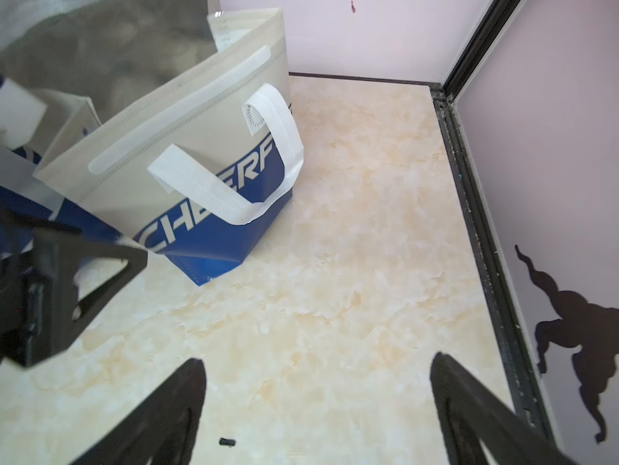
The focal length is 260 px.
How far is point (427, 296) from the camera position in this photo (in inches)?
15.74

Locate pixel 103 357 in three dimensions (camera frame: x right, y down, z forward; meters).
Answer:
(-0.260, 0.147, 0.344)

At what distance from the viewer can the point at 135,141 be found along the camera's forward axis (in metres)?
0.165

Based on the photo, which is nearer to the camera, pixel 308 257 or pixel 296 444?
pixel 296 444

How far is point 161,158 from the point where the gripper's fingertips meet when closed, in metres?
0.164

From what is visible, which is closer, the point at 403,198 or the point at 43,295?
the point at 43,295

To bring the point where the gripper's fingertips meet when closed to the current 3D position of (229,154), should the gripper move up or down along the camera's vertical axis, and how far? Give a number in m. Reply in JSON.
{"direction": "up", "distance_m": 0.107}

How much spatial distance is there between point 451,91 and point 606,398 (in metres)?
0.580

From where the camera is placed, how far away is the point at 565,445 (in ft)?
1.221

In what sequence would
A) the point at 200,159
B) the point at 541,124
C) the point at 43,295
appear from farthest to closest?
the point at 541,124 > the point at 200,159 > the point at 43,295

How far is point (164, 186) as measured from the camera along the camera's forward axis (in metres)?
0.194

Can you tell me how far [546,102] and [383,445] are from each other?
52.3 centimetres

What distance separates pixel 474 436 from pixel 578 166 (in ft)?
1.466

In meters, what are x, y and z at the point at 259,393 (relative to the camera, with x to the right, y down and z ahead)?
(-0.063, 0.190, 0.340)

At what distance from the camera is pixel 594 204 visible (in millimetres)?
330

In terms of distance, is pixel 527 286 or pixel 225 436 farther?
pixel 527 286

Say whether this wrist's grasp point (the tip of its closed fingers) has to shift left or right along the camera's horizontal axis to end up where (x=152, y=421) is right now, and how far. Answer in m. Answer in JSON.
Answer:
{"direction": "left", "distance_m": 0.044}

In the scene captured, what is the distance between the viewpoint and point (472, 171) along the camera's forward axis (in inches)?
21.60

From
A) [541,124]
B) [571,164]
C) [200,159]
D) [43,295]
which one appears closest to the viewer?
[43,295]

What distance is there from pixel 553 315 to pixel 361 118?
449mm

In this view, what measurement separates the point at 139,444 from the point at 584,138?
528 millimetres

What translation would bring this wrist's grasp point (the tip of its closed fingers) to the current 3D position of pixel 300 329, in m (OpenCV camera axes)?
(-0.017, 0.078, 0.273)

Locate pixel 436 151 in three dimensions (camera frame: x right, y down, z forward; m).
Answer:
(0.253, -0.151, 0.506)

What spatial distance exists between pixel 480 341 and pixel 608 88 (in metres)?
0.350

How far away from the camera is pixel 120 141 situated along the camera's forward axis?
0.160m

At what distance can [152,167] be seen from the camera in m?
0.180

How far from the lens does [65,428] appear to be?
12.47 inches
